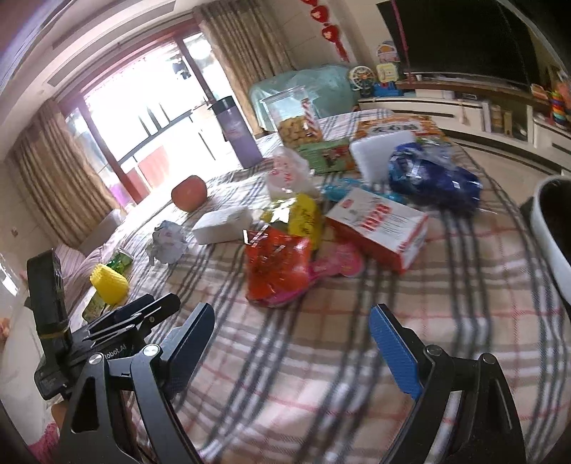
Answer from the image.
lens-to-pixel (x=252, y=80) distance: 198 cm.
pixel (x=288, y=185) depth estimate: 25 cm.
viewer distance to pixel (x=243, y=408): 13 cm.
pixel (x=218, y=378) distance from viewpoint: 16 cm.
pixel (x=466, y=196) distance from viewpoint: 13 cm.
